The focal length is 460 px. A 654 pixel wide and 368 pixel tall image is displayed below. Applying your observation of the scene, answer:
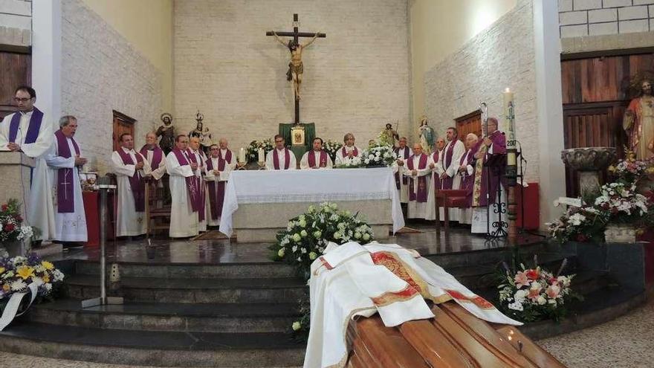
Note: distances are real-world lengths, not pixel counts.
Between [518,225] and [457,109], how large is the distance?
12.0 ft

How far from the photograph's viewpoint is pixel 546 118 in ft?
24.0

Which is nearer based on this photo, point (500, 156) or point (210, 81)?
point (500, 156)

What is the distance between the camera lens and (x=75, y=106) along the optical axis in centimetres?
746

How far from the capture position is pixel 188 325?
11.9 ft

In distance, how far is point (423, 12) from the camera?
1204 centimetres

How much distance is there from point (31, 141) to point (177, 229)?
2721 millimetres

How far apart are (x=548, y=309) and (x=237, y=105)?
1023 centimetres

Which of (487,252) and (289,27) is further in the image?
(289,27)

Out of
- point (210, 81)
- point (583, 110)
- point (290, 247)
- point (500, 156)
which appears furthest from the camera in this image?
point (210, 81)

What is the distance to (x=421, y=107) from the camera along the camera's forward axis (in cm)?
1231

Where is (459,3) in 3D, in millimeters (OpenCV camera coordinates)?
(2898, -3945, 10102)

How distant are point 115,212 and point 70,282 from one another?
3797 mm

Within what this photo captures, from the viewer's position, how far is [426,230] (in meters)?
7.95

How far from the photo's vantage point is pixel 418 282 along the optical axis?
5.62 ft

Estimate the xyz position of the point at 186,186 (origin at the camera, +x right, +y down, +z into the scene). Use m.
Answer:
(-2.47, 0.04, 8.09)

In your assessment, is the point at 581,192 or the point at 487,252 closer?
the point at 487,252

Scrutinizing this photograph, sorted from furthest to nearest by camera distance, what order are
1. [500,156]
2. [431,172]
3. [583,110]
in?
1. [431,172]
2. [583,110]
3. [500,156]

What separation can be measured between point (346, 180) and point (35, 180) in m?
3.96

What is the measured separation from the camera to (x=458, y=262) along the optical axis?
15.6 ft

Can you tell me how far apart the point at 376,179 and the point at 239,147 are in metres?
6.82

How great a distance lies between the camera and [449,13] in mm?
10656

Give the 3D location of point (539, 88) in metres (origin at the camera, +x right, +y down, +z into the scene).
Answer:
(3.45, -1.54, 7.48)
